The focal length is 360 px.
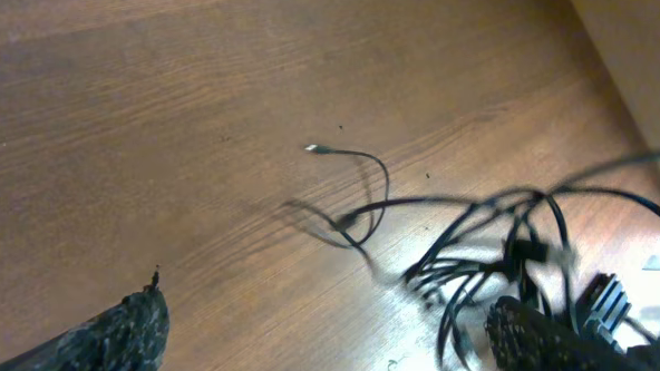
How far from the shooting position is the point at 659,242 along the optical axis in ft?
2.284

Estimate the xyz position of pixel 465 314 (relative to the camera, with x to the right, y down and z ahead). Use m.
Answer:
(0.172, 0.165, 0.457)

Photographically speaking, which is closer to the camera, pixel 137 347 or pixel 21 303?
pixel 137 347

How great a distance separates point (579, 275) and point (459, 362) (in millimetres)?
285

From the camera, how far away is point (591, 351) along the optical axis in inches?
2.58

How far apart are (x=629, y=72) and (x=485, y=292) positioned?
0.614 meters

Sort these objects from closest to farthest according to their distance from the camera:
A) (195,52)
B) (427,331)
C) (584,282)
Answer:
1. (195,52)
2. (427,331)
3. (584,282)

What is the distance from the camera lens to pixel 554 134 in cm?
62.8

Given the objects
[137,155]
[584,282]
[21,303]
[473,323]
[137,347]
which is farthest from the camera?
[584,282]

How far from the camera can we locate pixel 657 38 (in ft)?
2.221

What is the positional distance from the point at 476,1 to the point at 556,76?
21.5 cm

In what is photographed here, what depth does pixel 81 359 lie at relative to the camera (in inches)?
2.55

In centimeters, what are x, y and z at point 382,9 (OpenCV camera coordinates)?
(7.6, -25.4, 51.8)

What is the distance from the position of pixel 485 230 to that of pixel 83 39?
52.0cm

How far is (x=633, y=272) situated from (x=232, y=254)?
0.708 metres

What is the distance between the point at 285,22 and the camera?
0.442 m

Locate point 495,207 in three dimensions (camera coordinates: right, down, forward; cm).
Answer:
(24.1, 3.2, 52.3)

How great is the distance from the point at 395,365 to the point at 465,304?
127 mm

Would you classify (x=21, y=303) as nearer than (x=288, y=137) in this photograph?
Yes

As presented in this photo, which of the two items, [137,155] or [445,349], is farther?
[445,349]

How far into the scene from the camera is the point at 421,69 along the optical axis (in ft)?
1.715

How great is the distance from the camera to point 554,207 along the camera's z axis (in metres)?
0.582

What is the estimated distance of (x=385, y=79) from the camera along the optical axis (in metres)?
0.488
